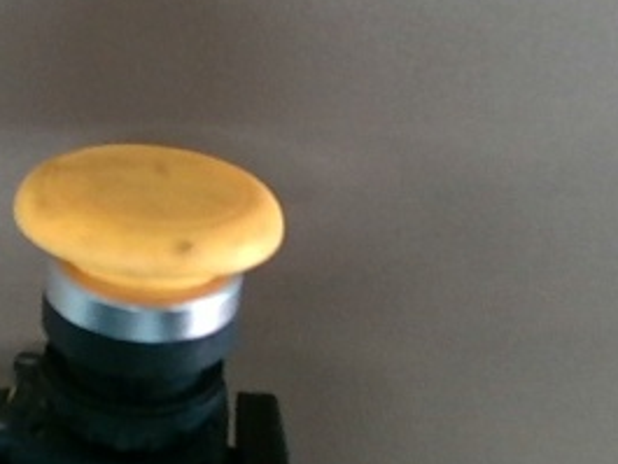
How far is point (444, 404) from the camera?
19.7 centimetres

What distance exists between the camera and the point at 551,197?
0.19m

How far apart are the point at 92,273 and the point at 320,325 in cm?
6.9

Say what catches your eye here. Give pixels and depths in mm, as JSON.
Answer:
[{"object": "orange-capped button", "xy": [148, 215], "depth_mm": 128}]

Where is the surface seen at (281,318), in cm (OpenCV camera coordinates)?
(-0.6, 1.7, 18.5)

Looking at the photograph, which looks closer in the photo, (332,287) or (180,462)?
(180,462)

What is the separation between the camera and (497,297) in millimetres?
192

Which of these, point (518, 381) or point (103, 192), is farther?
point (518, 381)

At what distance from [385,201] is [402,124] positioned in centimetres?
1.6

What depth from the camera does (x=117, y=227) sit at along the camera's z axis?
125 mm

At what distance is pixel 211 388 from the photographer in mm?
140

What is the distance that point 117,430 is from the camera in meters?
0.13

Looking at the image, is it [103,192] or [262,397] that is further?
[262,397]

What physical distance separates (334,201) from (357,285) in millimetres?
18

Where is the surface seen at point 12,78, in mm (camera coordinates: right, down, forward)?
(-55, -28, 161)

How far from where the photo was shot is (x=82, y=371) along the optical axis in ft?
0.44

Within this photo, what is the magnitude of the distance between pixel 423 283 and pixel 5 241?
0.08 m

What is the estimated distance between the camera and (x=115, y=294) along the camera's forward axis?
0.13 meters
